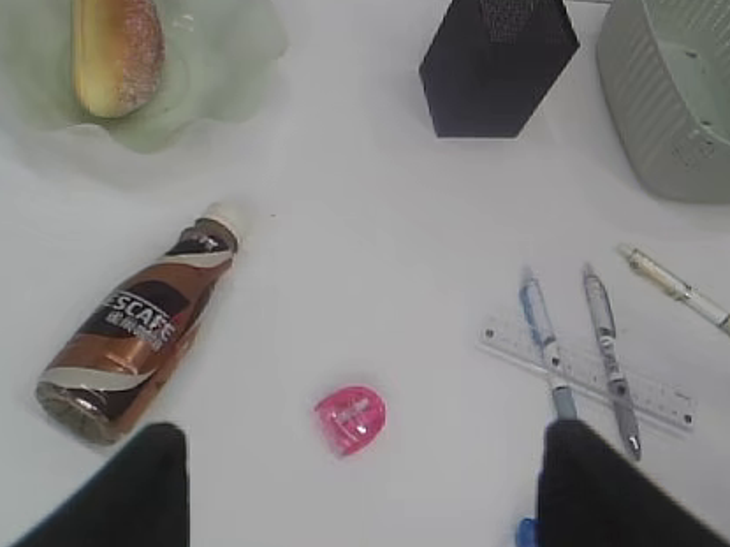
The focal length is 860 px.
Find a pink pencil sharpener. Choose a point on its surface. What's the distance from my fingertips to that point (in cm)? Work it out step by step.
Where the fingertips would meet: pixel (365, 484), depth ~ 12.0 cm
Pink pencil sharpener: pixel (349, 417), depth ~ 53.0 cm
Forward = object depth - fingertip depth = 53.0 - 12.0 = 41.0 cm
Right of the fingertips ~ -0.3 cm
Down from the fingertips ~ 6.7 cm
Total distance = sqrt(forward**2 + right**2 + down**2) = sqrt(41.0**2 + (-0.3)**2 + 6.7**2) = 41.5 cm
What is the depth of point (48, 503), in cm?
47.9
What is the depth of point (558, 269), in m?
0.648
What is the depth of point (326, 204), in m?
0.625
